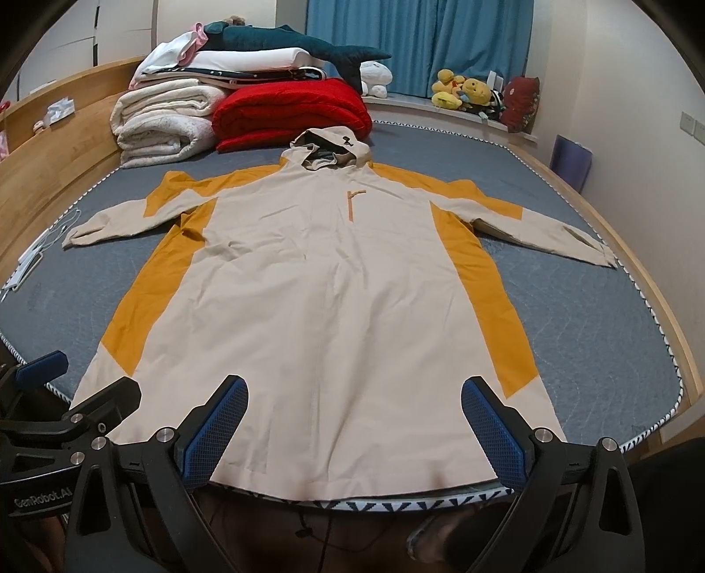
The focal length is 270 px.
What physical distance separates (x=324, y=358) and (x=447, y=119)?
57.05 inches

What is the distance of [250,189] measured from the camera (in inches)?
21.09

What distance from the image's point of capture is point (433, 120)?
1180 millimetres

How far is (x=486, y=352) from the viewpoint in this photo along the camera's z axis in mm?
317

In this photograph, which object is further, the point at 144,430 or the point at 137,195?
the point at 137,195

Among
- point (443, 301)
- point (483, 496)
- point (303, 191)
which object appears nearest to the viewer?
point (483, 496)

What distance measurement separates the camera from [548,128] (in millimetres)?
974

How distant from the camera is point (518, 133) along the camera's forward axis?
3.733 ft

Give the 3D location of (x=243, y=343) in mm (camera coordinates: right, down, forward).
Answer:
(-122, 49, 283)

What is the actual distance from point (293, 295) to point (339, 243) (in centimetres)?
13.7

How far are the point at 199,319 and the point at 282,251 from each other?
6.37 inches

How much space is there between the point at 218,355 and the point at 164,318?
12.0 centimetres

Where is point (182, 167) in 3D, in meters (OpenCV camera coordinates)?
(-0.620, -0.477, 0.762)

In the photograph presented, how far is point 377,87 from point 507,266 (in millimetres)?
1263

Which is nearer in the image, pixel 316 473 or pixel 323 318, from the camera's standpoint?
pixel 316 473

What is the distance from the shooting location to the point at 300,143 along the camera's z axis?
0.772 m

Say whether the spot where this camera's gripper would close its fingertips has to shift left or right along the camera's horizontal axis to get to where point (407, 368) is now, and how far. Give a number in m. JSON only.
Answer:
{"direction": "right", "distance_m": 0.060}

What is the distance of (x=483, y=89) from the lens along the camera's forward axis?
103.8cm

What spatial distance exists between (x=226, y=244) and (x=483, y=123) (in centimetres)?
146.9

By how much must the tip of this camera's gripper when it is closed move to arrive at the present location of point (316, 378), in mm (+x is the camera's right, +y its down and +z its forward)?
(-39, 46, 145)

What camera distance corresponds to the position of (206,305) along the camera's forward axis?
1.050 feet

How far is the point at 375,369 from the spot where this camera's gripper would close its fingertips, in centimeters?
17.4

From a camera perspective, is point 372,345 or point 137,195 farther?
point 137,195

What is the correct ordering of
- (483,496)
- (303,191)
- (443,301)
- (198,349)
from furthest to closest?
(303,191) → (443,301) → (198,349) → (483,496)

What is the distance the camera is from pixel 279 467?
0.719 ft

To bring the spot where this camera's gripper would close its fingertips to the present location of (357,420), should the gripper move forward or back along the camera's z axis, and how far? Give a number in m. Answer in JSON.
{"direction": "forward", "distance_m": 0.129}

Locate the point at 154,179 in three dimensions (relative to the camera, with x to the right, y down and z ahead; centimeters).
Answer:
(-69.8, -42.0, 70.1)
